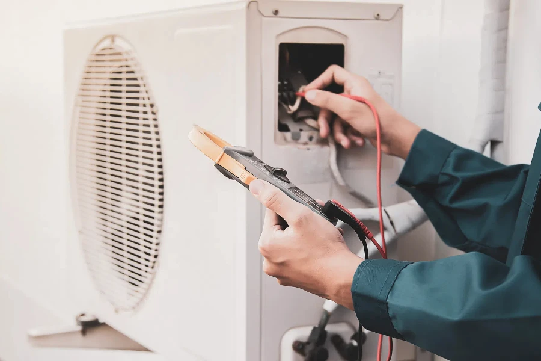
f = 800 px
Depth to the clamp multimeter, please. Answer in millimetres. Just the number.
979
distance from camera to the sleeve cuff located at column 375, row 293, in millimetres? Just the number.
900
